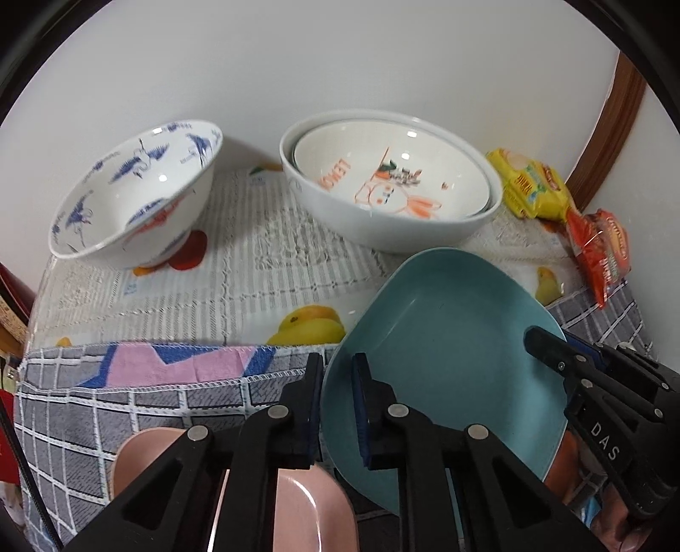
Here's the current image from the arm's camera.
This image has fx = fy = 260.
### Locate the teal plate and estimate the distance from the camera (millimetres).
(451, 365), 139 mm

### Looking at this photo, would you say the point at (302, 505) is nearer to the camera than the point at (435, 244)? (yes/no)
yes

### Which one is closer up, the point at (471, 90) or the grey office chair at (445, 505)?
I can't tell, because I don't see any grey office chair.

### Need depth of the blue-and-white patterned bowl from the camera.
~207 mm

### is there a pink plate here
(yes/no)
yes

